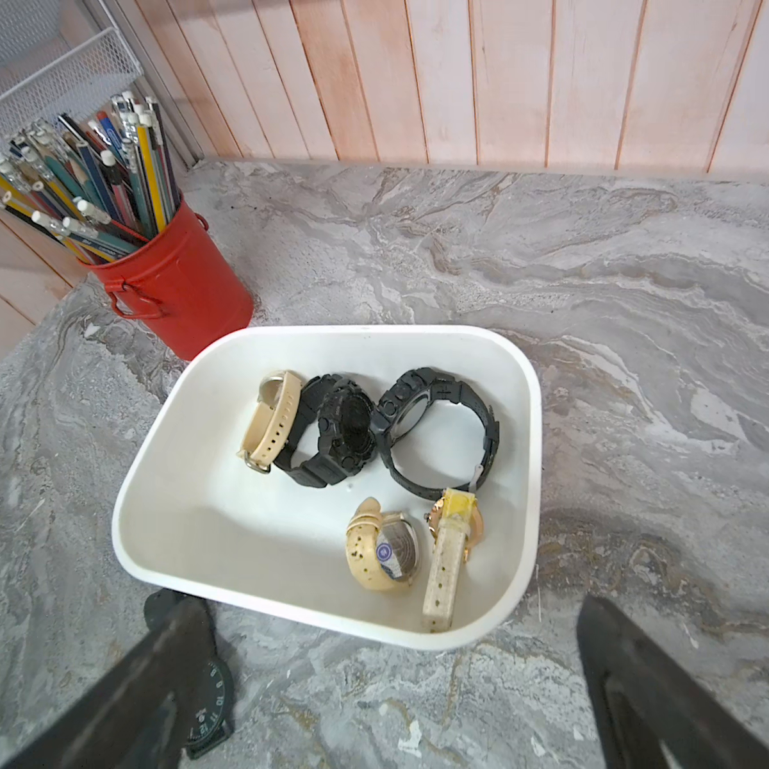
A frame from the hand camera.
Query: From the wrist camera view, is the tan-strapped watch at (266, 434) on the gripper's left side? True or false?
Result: True
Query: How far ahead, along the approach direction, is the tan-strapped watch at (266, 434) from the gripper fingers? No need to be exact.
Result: 19 cm
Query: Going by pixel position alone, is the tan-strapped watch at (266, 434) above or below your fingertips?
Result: Above
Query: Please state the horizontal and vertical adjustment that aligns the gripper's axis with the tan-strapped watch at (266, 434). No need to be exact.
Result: Left: 9 cm, down: 8 cm
